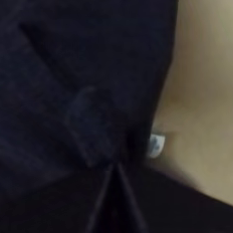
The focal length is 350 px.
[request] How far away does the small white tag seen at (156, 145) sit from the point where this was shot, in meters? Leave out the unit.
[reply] 0.224
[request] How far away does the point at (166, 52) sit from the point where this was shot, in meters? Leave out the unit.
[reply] 0.221
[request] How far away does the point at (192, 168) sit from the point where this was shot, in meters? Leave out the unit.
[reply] 0.217
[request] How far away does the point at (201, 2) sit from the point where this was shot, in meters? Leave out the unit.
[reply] 0.241
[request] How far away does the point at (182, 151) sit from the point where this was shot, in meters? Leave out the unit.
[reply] 0.221
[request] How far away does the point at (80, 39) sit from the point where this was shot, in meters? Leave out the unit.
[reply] 0.235
